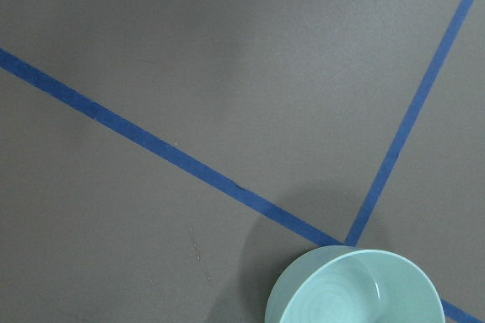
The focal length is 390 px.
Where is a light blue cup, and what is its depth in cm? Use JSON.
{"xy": [336, 284], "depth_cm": 27.8}
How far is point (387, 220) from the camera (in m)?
0.29
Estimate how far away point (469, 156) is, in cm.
30.8
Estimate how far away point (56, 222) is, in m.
0.25
